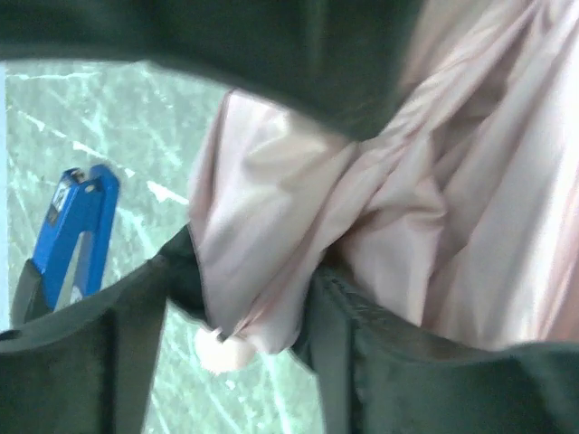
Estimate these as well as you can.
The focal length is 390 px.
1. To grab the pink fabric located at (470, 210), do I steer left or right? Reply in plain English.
With the gripper as reference, the pink fabric located at (470, 210) sits to the right.
